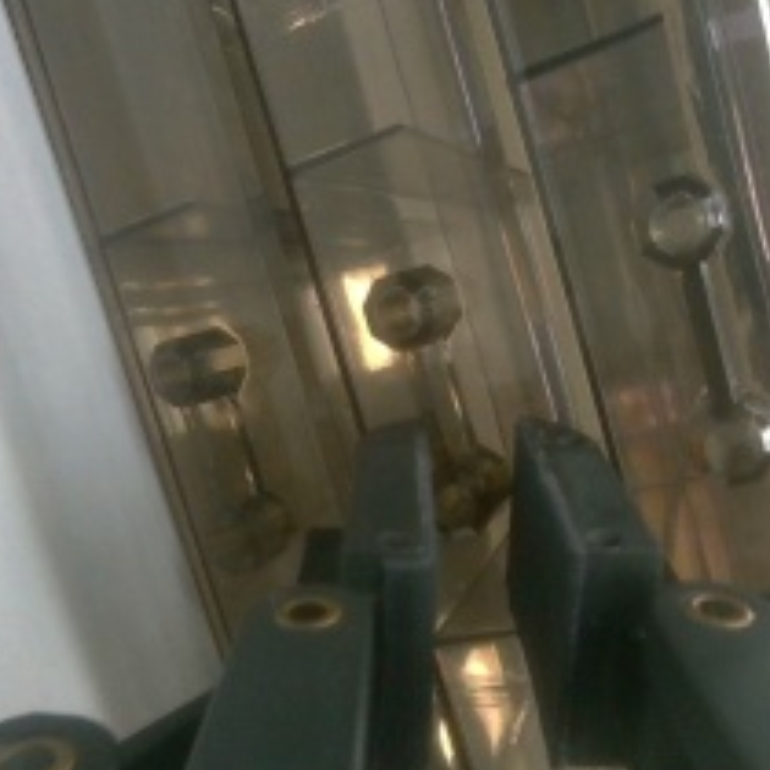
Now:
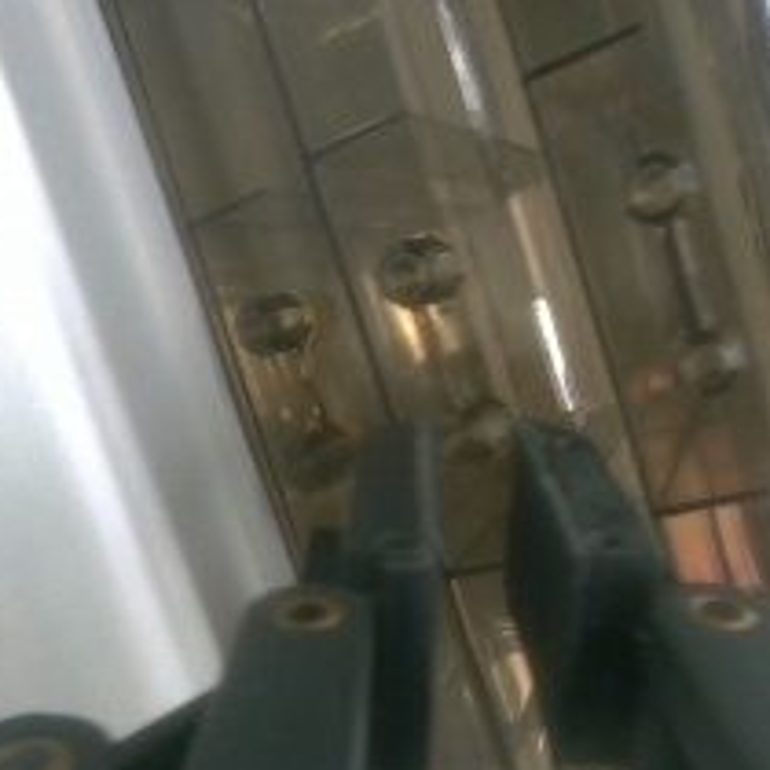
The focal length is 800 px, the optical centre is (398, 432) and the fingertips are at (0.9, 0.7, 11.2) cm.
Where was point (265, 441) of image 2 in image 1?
[189, 507]
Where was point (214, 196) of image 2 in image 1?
[131, 208]
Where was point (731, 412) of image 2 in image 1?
[762, 503]
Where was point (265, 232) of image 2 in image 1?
[192, 253]
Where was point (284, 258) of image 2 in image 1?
[215, 285]
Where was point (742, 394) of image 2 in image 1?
out of view
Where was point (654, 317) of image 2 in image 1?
[668, 379]
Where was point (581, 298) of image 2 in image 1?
[574, 348]
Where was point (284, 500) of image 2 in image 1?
[209, 573]
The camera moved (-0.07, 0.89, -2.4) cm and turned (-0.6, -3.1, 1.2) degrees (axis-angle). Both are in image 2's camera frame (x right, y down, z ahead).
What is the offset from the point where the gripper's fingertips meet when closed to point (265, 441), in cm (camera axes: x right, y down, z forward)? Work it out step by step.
In image 1: (189, 507)
Lens distortion: small
Without the rotation = (189, 507) rotated by (0.6, 3.1, -1.2) degrees = (236, 502)
Parallax in y = 502 − 441 = 61 px
Pixels from centre = 502 − 432 = 70 px
Depth = (focal length × move down − pixels from centre × move ahead) ÷ parallax = (800 × 0.89 − 70 × (-2.4)) ÷ 61 = (712 − (-168)) ÷ 61 = 880 ÷ 61 = 14.4 cm
Right of the camera = (x − centre x) × depth ÷ focal length = (265 − 398) × 14.4 ÷ 800 = -2.4 cm
Down from the camera = (y − centre y) × depth ÷ focal length = (441 − 432) × 14.4 ÷ 800 = 0.2 cm
Offset = (right, down, depth) − fingertips = (-2.4, 0.2, 14.4) − (0.9, 0.7, 11.2) = (-3.3, -0.5, 3.2) cm
Would the fingertips close on that exact spot? no
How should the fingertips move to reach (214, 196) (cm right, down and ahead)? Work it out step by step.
In image 1: (131, 208)
Lens distortion: small
Without the rotation = (131, 208) rotated by (0.6, 3.1, -1.2) degrees = (173, 208)
Parallax in x = 173 − 214 = -41 px
Pixels from centre = 173 − 398 = -225 px
Depth = (focal length × move right − pixels from centre × move ahead) ÷ parallax = (800 × (-0.07) − (-225) × (-2.4)) ÷ (-41) = (-56 − 540) ÷ (-41) = -596 ÷ (-41) = 14.5 cm
Right of the camera = (x − centre x) × depth ÷ focal length = (214 − 398) × 14.5 ÷ 800 = -3.3 cm
Down from the camera = (y − centre y) × depth ÷ focal length = (196 − 432) × 14.5 ÷ 800 = -4.3 cm
Offset = (right, down, depth) − fingertips = (-3.3, -4.3, 14.5) − (0.9, 0.7, 11.2) = (-4.2, -5.0, 3.3) cm
Would the fingertips close on that exact spot? no
